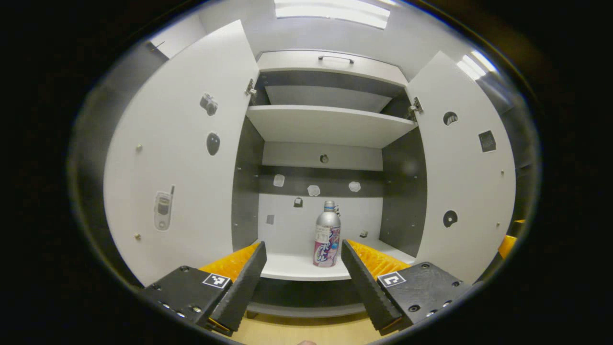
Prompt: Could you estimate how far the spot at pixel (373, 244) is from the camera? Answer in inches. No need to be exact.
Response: The camera is 19 inches from the spot at pixel (373, 244).

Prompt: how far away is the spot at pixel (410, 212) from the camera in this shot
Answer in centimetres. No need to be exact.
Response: Maybe 36 centimetres.

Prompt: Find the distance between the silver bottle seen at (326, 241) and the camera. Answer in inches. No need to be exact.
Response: Roughly 12 inches from the viewpoint.

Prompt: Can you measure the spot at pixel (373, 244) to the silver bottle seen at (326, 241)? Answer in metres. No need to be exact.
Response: It's about 0.29 metres.

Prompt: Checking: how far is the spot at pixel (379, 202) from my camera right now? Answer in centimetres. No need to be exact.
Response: Estimated at 54 centimetres.

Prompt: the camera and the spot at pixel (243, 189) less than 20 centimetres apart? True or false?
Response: False.

